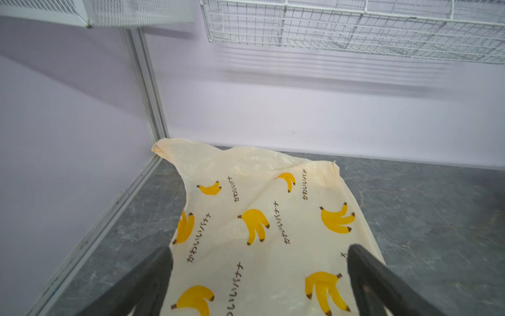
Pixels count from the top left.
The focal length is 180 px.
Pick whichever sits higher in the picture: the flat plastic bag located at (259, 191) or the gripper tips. the flat plastic bag located at (259, 191)
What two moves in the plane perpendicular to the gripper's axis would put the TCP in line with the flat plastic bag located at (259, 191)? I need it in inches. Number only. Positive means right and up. 0.6, -6.0
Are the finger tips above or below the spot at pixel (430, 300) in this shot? above
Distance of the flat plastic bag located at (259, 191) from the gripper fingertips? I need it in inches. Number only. 11.7
